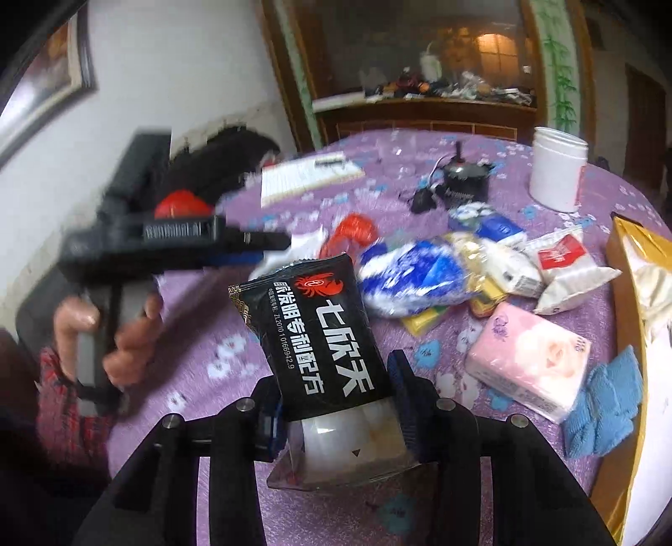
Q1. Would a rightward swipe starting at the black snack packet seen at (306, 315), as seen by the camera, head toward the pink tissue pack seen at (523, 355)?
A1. yes

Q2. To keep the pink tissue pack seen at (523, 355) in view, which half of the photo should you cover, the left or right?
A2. left

